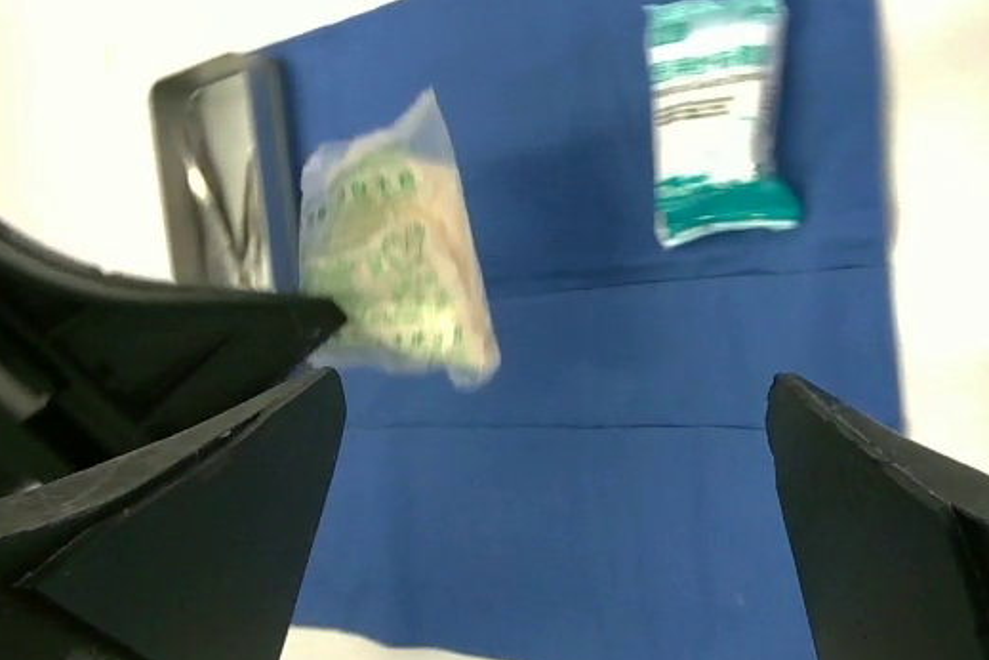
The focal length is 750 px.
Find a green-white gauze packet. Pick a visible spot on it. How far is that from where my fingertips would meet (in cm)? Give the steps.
Where the fingertips would meet: at (549, 392), depth ≈ 14.9 cm
Green-white gauze packet: at (711, 46), depth ≈ 30.2 cm
Forward = object depth − fingertip depth = 30.2 − 14.9 = 15.3 cm
Right of the fingertips ≈ 6.0 cm
Down from the fingertips ≈ -12.1 cm
Distance = √(forward² + right² + down²) = √(15.3² + 6.0² + (-12.1)²) = 20.4 cm
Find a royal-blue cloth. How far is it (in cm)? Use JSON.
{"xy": [572, 517], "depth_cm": 37.5}
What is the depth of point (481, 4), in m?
0.379
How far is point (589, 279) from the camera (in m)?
0.361
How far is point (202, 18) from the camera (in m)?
0.478
